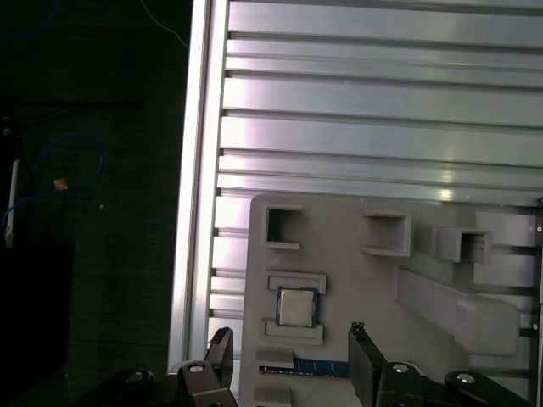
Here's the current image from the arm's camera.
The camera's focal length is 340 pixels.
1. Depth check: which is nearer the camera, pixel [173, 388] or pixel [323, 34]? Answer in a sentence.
Comparing pixel [173, 388] with pixel [323, 34], the nearer to the camera is pixel [173, 388].
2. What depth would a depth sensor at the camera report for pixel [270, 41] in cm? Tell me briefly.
Pixel [270, 41] has a depth from the camera of 34.0 cm.
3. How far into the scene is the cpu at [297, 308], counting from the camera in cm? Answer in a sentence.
The distance between the camera and the cpu at [297, 308] comes out to 30.9 cm.
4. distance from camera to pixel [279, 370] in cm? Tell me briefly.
From the lens, pixel [279, 370] is about 29.7 cm away.
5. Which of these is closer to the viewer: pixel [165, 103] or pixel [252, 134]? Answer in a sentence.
Pixel [165, 103] and pixel [252, 134] differ in depth, and the closer of them is pixel [252, 134].
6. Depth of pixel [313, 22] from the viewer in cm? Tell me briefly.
The camera sees pixel [313, 22] at a depth of 33.8 cm.
